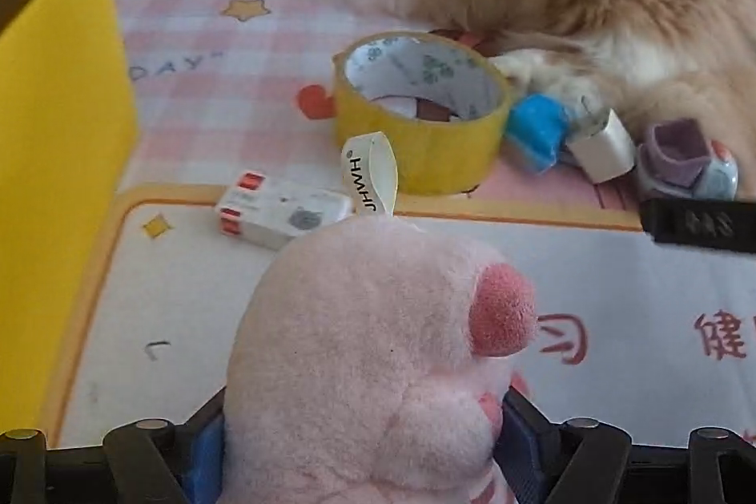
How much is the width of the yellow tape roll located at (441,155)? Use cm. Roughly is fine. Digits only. 8
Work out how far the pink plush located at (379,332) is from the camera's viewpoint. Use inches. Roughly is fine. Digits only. 4
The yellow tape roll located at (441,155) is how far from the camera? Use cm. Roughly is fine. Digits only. 27
